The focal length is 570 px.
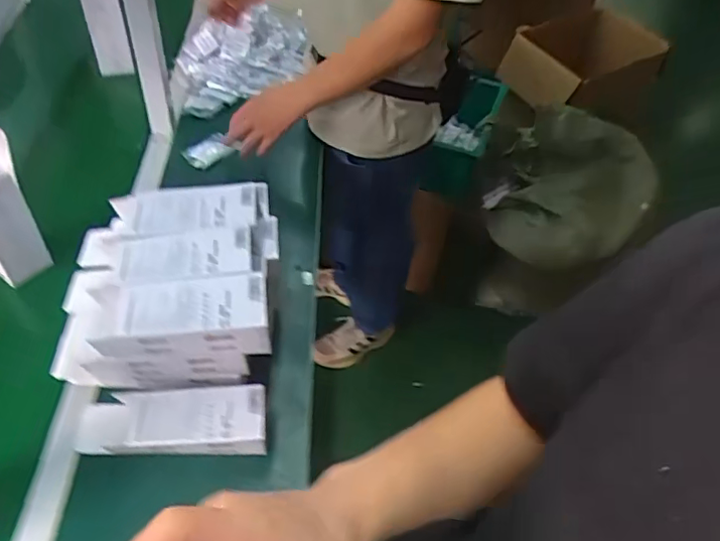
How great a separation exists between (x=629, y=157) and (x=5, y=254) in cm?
141.4

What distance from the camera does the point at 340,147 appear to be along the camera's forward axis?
109.9cm

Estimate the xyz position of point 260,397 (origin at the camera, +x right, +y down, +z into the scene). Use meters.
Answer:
(-0.124, 0.158, 0.700)

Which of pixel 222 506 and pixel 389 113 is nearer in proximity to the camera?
pixel 222 506

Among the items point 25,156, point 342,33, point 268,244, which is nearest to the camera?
point 268,244

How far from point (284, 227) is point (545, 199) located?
81.4cm

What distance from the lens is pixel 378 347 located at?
1679mm

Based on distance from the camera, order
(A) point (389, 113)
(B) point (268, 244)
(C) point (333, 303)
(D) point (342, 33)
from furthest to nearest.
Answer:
(C) point (333, 303), (D) point (342, 33), (A) point (389, 113), (B) point (268, 244)

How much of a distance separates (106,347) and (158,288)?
3.31 inches

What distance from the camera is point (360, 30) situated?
45.83 inches

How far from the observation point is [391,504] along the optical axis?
345mm

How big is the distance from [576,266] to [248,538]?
150.8 centimetres

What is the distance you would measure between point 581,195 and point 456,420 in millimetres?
1292

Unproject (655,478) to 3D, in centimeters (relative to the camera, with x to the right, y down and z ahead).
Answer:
(11.8, 8.3, 22.9)

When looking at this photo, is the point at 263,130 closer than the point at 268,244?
No

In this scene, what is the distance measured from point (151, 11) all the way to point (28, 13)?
417mm

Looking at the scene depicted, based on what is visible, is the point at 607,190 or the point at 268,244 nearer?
the point at 268,244

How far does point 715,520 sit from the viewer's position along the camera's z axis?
0.20 m

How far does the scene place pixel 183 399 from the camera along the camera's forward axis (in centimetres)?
70.0

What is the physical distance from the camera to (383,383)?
1.75 metres

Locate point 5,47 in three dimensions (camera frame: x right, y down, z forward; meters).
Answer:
(-0.760, -0.475, 1.240)

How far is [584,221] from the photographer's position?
1.57 m

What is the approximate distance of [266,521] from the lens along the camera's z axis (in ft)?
0.92
